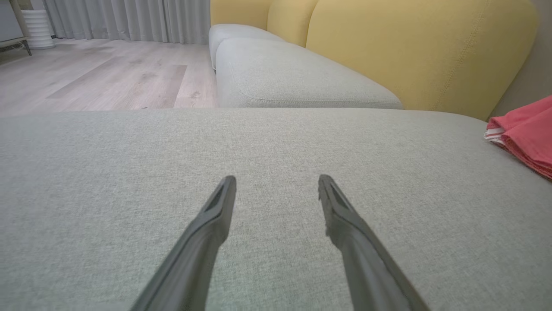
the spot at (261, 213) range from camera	169 millimeters
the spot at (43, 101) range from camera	1110 millimeters
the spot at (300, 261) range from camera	143 millimeters
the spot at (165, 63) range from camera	2001 millimeters
